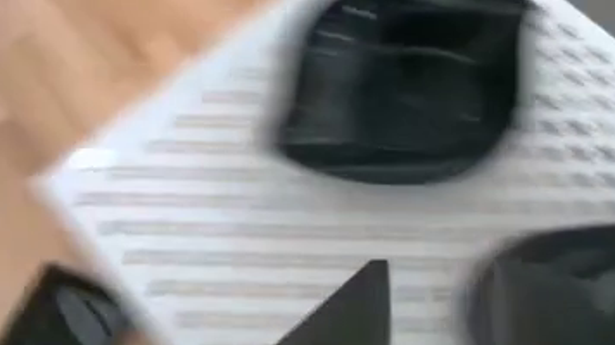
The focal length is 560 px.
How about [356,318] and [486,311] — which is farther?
[486,311]

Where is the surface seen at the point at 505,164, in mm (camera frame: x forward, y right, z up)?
(212, 78, 3)

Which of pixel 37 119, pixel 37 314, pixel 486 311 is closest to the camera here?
pixel 486 311

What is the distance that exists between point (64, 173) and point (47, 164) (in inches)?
7.09

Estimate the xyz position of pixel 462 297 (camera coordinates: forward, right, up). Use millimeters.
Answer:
(187, 53, -43)

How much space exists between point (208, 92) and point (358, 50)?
0.068 m

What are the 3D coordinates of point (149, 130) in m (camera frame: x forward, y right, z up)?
(0.240, -0.062, 0.017)

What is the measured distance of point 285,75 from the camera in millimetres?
217

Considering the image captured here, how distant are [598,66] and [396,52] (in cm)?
8.7

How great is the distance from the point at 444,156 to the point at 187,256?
0.338ft

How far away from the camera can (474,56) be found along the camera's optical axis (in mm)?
209

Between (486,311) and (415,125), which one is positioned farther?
(415,125)

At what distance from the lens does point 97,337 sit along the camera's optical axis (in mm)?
354

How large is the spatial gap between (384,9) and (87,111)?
26.7 centimetres

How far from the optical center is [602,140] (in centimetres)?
20.8

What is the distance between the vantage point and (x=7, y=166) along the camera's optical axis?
0.407 meters

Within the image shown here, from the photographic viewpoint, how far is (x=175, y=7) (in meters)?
0.435

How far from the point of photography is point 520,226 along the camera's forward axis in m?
0.203

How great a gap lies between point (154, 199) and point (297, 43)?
82 mm

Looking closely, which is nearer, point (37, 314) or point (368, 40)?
point (368, 40)

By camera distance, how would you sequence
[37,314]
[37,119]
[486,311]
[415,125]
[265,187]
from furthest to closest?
[37,119] → [37,314] → [265,187] → [415,125] → [486,311]

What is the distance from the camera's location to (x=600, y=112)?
0.213 m

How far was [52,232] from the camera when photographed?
0.384 metres
